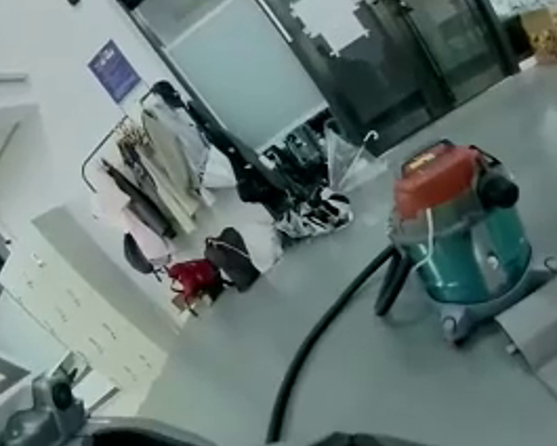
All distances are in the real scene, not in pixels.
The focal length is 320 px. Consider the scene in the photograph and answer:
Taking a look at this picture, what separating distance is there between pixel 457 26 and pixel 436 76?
0.53 meters

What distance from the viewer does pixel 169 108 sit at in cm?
231.4

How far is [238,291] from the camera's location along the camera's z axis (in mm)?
2362

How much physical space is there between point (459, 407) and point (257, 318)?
1294 mm

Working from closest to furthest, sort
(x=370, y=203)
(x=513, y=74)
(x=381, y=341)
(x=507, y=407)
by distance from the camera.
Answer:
(x=507, y=407) → (x=381, y=341) → (x=370, y=203) → (x=513, y=74)

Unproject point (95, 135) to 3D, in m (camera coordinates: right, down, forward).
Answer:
(-1.600, -0.782, 2.709)

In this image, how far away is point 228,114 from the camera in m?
2.93

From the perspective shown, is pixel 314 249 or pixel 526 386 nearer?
pixel 526 386

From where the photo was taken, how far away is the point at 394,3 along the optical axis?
2.43m

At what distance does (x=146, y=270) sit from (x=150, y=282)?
0.54 m

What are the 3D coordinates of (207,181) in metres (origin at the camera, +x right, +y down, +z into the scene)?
(-0.523, -0.302, 2.379)

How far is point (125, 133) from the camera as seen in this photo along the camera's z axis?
2438mm

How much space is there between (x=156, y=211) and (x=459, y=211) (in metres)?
2.31

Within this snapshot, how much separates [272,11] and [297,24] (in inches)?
9.27

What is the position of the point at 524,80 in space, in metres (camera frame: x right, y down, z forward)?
(2.007, -1.327, 2.142)

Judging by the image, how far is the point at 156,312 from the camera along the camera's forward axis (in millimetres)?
3072

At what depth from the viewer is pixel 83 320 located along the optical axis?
2.77 m

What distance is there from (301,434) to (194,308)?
200.8cm

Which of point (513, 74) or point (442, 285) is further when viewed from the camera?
point (513, 74)

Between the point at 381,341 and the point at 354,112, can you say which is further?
the point at 354,112

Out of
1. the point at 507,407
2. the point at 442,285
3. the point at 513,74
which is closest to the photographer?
the point at 507,407

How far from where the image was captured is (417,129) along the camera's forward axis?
276.4cm

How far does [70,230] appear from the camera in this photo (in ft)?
9.36
